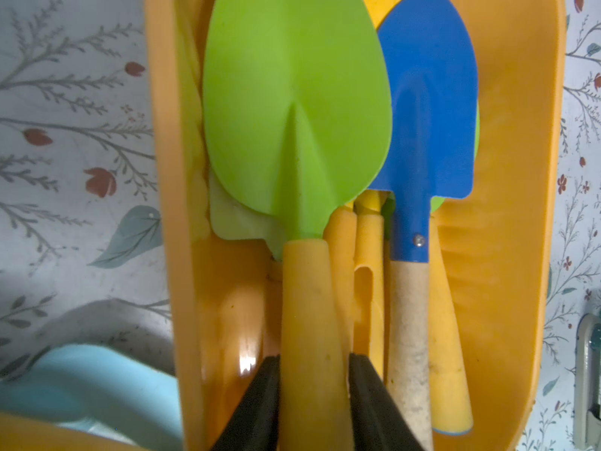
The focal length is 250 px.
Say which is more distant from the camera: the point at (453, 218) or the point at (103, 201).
the point at (453, 218)
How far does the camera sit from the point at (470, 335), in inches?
approximately 5.9 inches
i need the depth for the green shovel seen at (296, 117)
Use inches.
approximately 3.6 inches
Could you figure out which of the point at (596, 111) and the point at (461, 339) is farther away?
the point at (596, 111)
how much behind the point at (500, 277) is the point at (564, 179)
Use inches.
approximately 3.8 inches
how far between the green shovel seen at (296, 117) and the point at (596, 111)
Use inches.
approximately 13.4 inches
